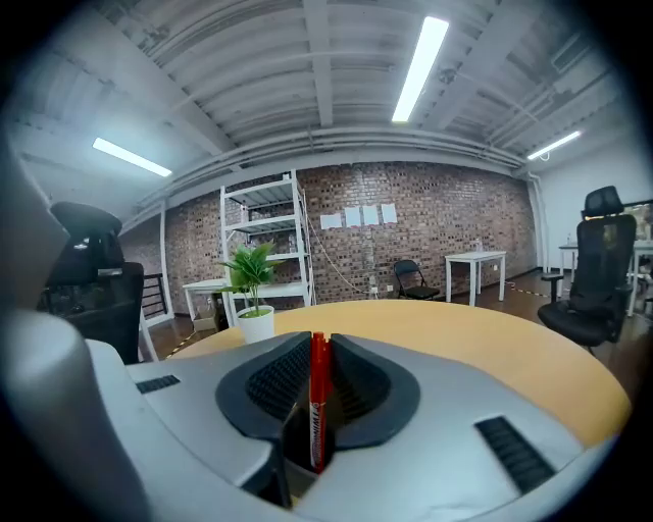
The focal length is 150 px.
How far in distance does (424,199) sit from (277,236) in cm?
236.7

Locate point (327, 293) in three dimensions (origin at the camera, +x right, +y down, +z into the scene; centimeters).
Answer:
(3.6, 48.4, 217.5)

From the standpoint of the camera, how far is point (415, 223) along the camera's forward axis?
209.1 cm

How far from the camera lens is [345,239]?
214.6 cm

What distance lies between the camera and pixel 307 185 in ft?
7.150

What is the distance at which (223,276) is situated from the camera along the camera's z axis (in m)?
2.311

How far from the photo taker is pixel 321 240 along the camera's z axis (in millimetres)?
2168

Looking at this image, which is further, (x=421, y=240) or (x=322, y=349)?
(x=421, y=240)

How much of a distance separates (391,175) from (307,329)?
2.479 m

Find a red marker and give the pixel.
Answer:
(318, 403)

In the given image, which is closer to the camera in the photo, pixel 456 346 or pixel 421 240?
pixel 456 346

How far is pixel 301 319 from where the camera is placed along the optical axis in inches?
21.67

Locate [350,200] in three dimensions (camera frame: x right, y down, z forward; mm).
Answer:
(377, -861, 2135)

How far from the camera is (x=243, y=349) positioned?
7.4 cm

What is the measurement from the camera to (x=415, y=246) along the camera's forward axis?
2.097 meters

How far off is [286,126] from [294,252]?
6.289 feet

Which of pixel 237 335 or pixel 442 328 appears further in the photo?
pixel 237 335

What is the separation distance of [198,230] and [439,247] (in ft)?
13.489
